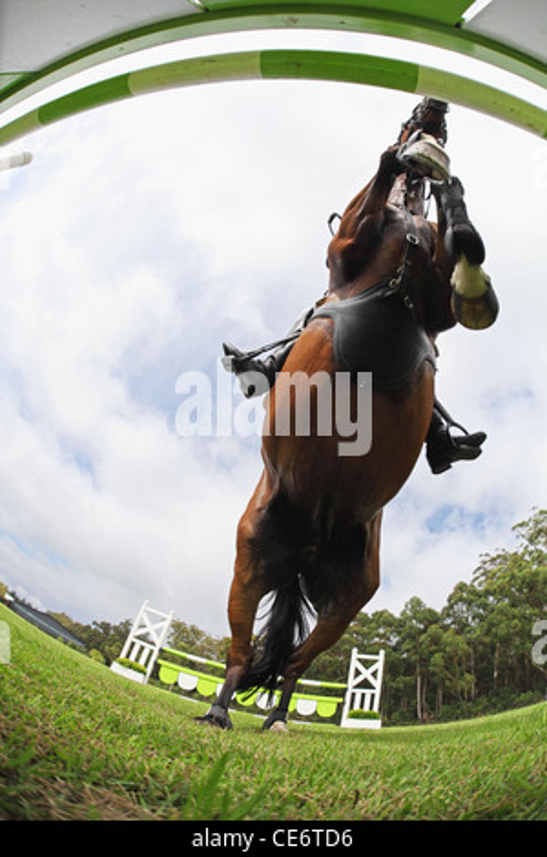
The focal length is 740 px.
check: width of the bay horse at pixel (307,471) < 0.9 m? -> Yes
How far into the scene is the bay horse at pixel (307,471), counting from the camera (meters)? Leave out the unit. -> 2.45
